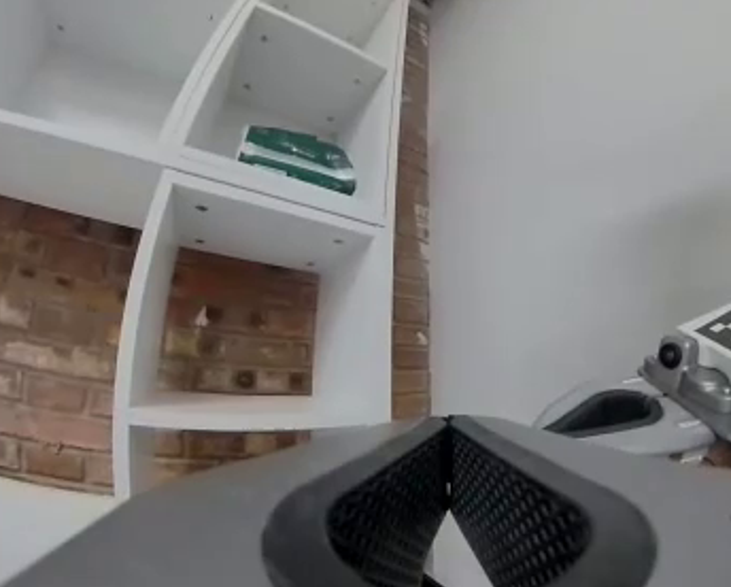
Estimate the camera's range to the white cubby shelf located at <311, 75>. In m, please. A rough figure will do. 0.56 meters
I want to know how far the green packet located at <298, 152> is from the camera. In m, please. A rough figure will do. 0.44 meters
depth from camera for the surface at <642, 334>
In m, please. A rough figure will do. 0.40 meters
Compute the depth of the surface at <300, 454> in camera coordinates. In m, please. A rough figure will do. 0.09 meters
